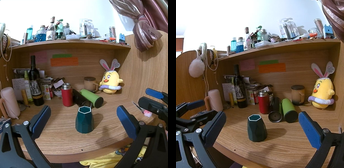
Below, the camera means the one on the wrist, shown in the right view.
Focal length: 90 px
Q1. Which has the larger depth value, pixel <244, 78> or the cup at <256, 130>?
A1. pixel <244, 78>

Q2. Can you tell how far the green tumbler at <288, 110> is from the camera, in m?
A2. 0.355

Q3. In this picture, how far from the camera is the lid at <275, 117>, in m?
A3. 0.382

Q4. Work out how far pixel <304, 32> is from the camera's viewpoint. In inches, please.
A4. 18.8

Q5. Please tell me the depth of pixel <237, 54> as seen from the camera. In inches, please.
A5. 18.7

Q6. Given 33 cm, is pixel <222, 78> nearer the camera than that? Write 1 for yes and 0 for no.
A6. 0

